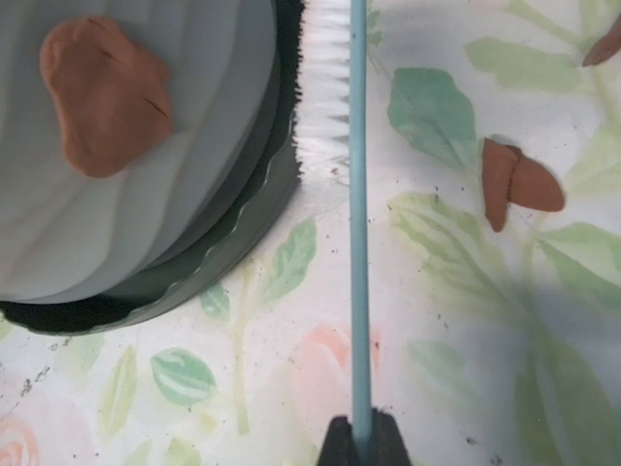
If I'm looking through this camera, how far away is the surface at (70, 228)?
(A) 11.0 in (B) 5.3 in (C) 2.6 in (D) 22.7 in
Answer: (B) 5.3 in
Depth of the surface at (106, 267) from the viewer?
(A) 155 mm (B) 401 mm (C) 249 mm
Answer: (A) 155 mm
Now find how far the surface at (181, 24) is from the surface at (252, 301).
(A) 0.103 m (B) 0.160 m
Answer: (A) 0.103 m
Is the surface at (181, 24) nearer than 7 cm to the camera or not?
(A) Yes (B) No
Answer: (B) No
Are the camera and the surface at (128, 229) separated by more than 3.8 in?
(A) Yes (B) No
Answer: (A) Yes
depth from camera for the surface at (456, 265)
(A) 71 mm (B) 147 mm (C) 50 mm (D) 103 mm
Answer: (B) 147 mm
